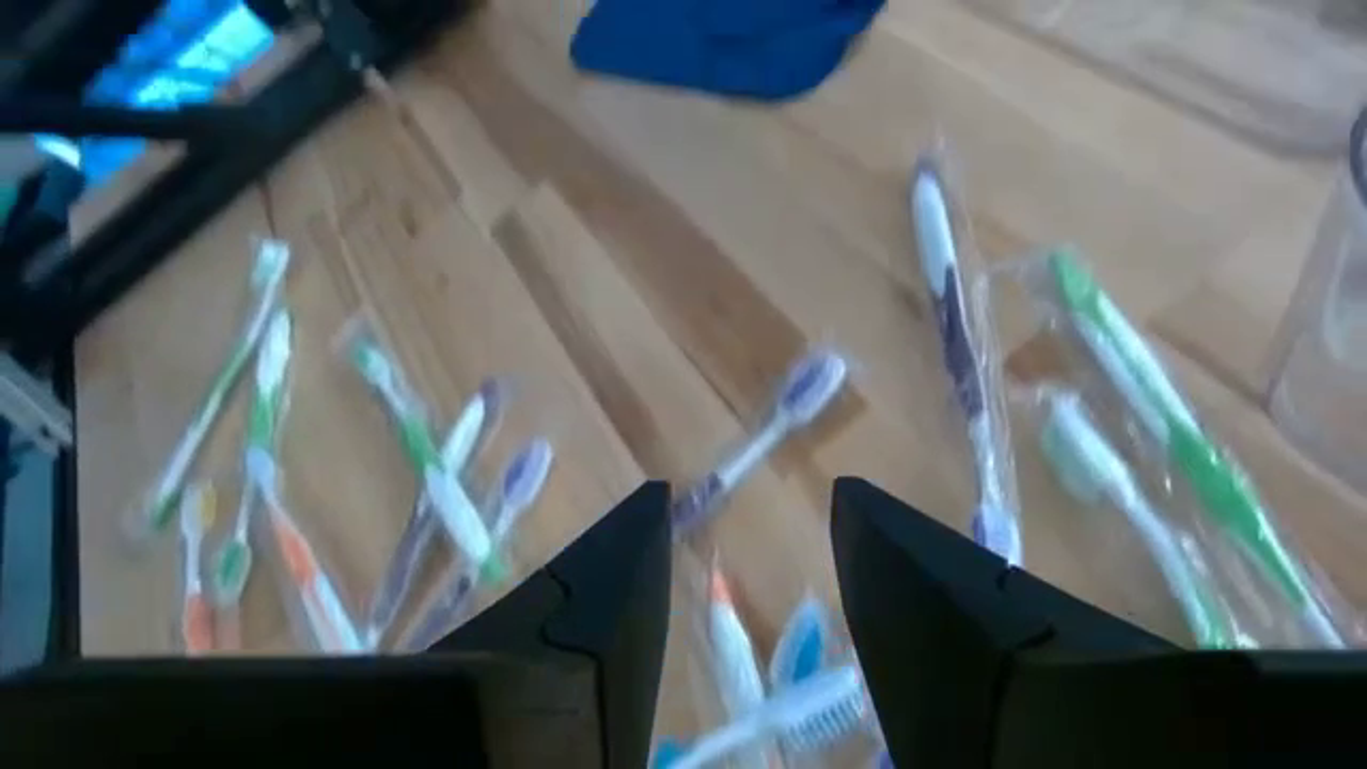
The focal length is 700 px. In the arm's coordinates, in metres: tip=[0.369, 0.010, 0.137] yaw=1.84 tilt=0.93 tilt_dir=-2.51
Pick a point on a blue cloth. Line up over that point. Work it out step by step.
Blue cloth: at (757, 50)
Going straight down, the gripper lands at: (921, 629)
Gap right in the picture ≈ -0.039 m
Gap up in the picture ≈ 0.294 m
Picture right, in the arm's axes = (cos(yaw), sin(yaw)) = (cos(1.84), sin(1.84)) = (-0.266, 0.964)
Picture up, in the arm's axes = (-sin(yaw), cos(yaw)) = (-0.964, -0.266)
Move = gap right · picture right + gap up · picture up = -0.039 · (-0.266, 0.964) + 0.294 · (-0.964, -0.266) = (-0.273, -0.116) m
New position = tip + move = (0.369, 0.010) + (-0.273, -0.116) = (0.096, -0.106) m
Distance to move = √((-0.273)² + (-0.116)²) = 0.297 m
Lined up before moving (within 0.02 m)? 0.297 ≥ 0.02, so no
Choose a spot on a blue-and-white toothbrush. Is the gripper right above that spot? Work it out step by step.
Blue-and-white toothbrush: at (994, 520)
Going straight down, the gripper lands at: (921, 629)
Gap right in the picture ≈ 0.029 m
Gap up in the picture ≈ 0.030 m
Picture right, in the arm's axes = (cos(yaw), sin(yaw)) = (cos(1.84), sin(1.84)) = (-0.266, 0.964)
Picture up, in the arm's axes = (-sin(yaw), cos(yaw)) = (-0.964, -0.266)
Move = gap right · picture right + gap up · picture up = 0.029 · (-0.266, 0.964) + 0.030 · (-0.964, -0.266) = (-0.037, 0.020) m
New position = tip + move = (0.369, 0.010) + (-0.037, 0.020) = (0.332, 0.030) m
Distance to move = √((-0.037)² + 0.020²) = 0.042 m
Lined up (within 0.02 m)? 0.042 ≥ 0.02, so no
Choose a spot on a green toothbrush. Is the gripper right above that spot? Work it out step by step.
Green toothbrush: at (1133, 366)
Going straight down, the gripper lands at: (921, 629)
Gap right in the picture ≈ 0.080 m
Gap up in the picture ≈ 0.076 m
Picture right, in the arm's axes = (cos(yaw), sin(yaw)) = (cos(1.84), sin(1.84)) = (-0.266, 0.964)
Picture up, in the arm's axes = (-sin(yaw), cos(yaw)) = (-0.964, -0.266)
Move = gap right · picture right + gap up · picture up = 0.080 · (-0.266, 0.964) + 0.076 · (-0.964, -0.266) = (-0.095, 0.057) m
New position = tip + move = (0.369, 0.010) + (-0.095, 0.057) = (0.274, 0.067) m
Distance to move = √((-0.095)² + 0.057²) = 0.111 m
Lined up (within 0.02 m)? 0.111 ≥ 0.02, so no
